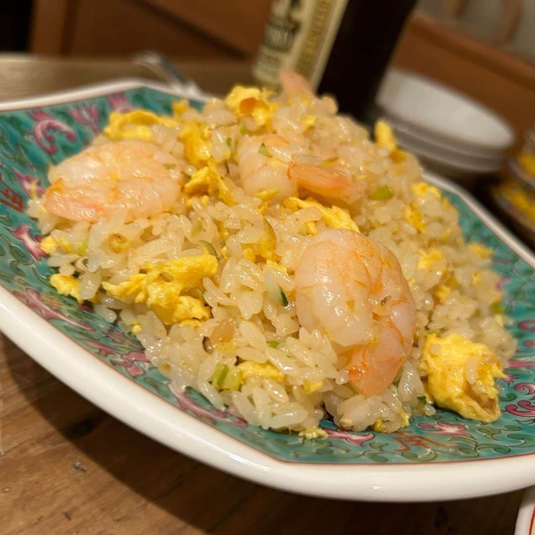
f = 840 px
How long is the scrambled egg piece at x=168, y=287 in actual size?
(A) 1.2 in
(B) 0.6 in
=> A
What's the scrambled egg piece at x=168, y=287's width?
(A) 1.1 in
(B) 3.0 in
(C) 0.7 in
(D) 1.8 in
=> C
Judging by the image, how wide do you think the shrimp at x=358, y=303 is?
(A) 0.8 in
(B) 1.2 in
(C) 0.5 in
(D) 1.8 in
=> B
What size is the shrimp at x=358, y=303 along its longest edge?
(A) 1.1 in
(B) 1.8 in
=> B
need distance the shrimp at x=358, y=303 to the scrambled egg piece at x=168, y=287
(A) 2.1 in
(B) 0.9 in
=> A
